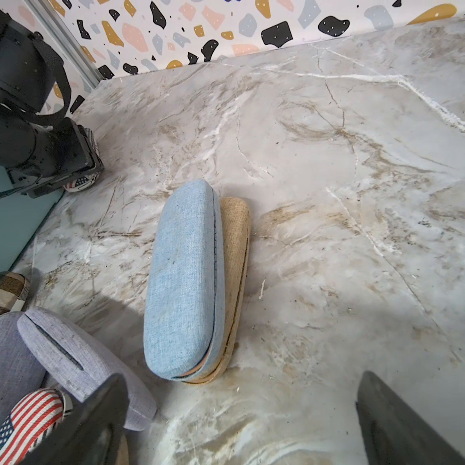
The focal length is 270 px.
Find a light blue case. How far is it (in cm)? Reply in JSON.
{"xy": [183, 324], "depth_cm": 17.1}
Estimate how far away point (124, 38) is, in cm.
60.6
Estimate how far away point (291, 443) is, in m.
0.175
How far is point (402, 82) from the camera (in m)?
0.311
